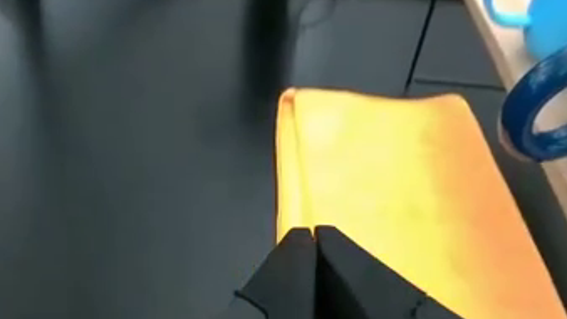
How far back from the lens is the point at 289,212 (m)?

about 0.448 meters

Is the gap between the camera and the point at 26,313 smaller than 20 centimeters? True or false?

false

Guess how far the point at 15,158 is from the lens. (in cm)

about 47.4 centimeters

